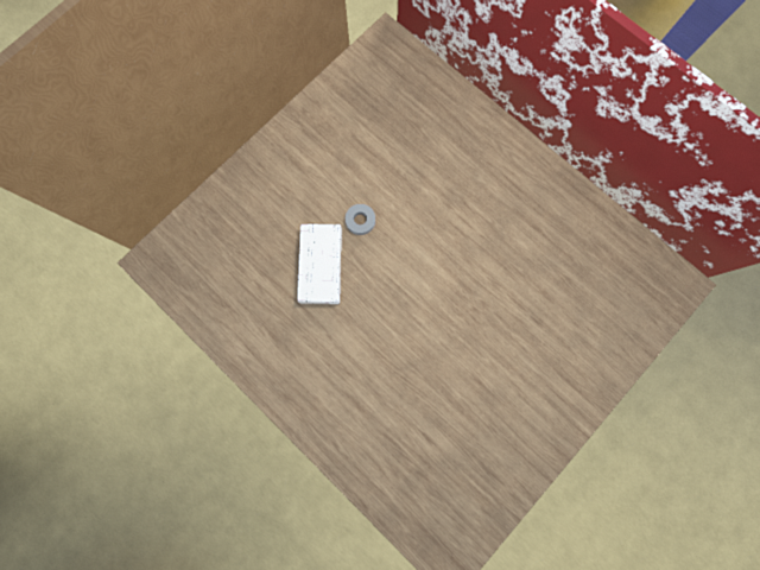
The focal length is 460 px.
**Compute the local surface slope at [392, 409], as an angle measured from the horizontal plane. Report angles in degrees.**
0 degrees

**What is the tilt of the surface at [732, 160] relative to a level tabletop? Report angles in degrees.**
90 degrees

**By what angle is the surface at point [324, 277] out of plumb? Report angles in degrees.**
90 degrees

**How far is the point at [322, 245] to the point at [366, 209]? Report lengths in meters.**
0.14m

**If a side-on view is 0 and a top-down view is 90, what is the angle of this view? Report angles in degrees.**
80 degrees

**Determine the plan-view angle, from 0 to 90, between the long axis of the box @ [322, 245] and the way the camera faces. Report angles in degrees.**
2 degrees

